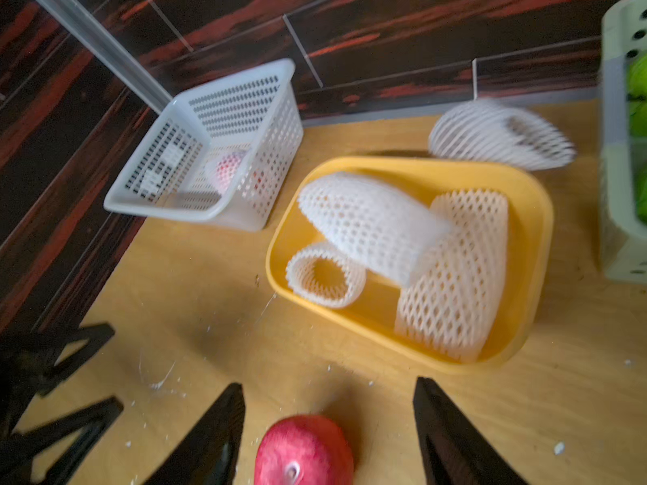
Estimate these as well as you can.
Express the red apple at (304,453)'s location in a fingertip-centered frame whose axes match the camera (x right, y down, z forward). Units: centimetres.
=> (-1.5, 9.5, 10.3)
